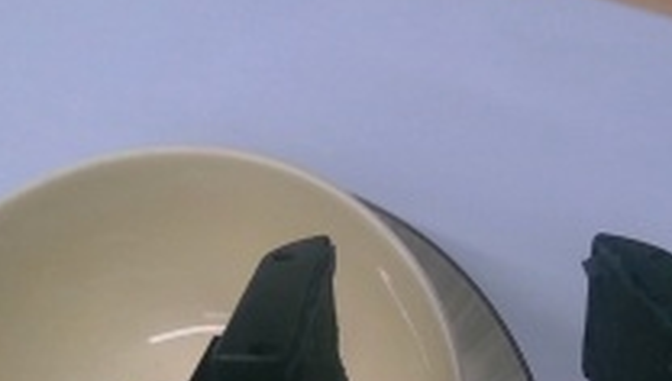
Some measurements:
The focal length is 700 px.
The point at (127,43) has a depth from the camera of 0.280 m.
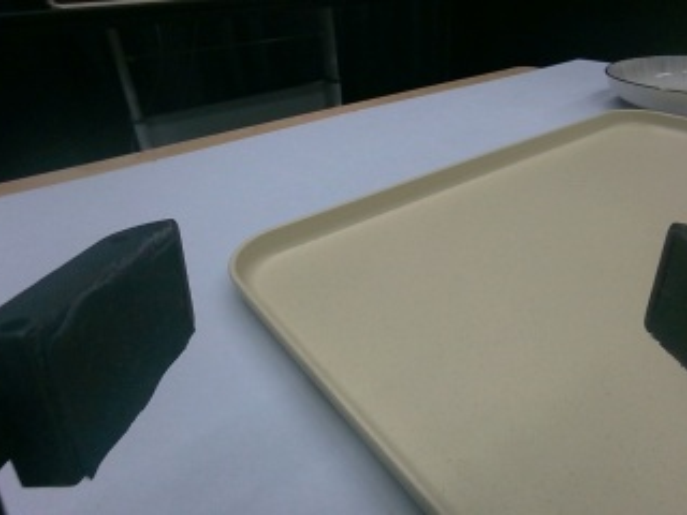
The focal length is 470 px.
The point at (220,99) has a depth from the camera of 1.526 m.
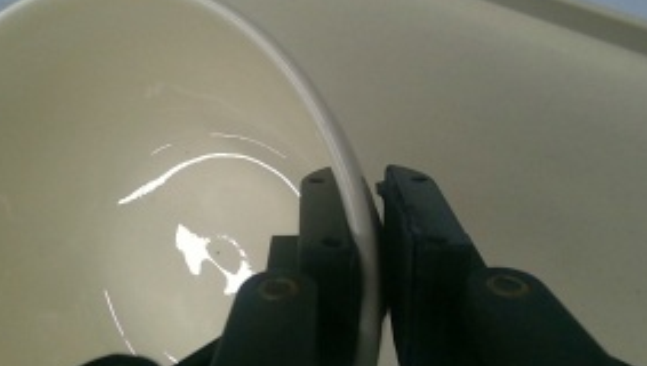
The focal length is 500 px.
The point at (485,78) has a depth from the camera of 0.221 m.
